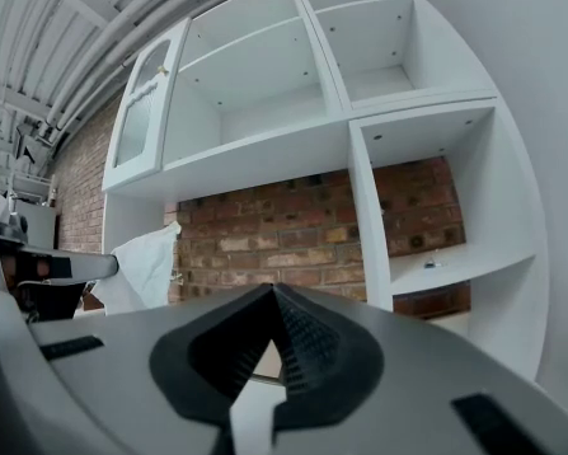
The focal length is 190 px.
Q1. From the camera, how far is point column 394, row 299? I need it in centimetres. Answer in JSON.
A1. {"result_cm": 49.3}

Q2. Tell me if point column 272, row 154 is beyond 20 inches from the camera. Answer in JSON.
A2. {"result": false}

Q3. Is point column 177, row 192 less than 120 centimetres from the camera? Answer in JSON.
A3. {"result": true}

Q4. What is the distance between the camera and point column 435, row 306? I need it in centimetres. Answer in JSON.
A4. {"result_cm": 45.5}

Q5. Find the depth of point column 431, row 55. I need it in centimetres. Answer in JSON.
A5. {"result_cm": 27.4}

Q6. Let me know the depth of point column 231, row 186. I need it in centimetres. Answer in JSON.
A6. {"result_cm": 53.6}

